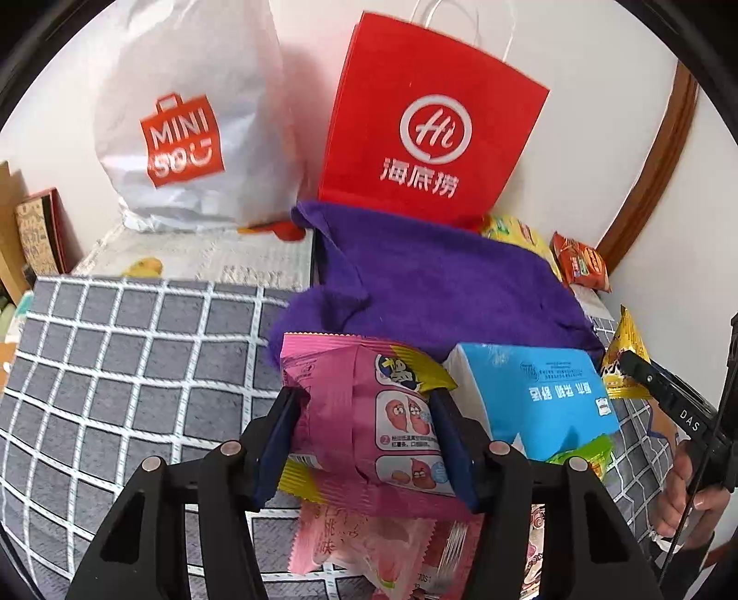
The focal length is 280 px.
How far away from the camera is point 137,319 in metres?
0.17

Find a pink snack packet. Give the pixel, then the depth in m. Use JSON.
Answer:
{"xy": [350, 393], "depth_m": 0.100}

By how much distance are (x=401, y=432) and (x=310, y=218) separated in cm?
23.7

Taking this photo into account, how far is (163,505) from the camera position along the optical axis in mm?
47

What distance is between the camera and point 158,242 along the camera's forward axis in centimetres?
24.9

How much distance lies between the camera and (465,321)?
0.27m

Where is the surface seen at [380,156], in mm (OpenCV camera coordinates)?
(19, -185, 279)

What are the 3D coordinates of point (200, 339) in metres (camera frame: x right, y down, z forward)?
(-0.118, 0.013, 0.180)

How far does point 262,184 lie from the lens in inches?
10.43

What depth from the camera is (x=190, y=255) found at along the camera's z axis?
0.25 meters

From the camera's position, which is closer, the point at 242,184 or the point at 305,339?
the point at 305,339

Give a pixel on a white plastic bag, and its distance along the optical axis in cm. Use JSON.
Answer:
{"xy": [184, 129], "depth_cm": 18.5}

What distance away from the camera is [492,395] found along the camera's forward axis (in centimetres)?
14.4

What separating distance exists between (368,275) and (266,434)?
0.719 feet

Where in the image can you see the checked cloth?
[115, 369]

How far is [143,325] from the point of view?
169 mm

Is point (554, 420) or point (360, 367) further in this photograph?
point (554, 420)

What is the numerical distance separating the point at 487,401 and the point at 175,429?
0.18 metres

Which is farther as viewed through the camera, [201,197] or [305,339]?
[201,197]

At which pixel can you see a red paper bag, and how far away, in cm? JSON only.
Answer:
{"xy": [428, 125], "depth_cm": 25.0}

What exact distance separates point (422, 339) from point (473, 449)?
0.17m
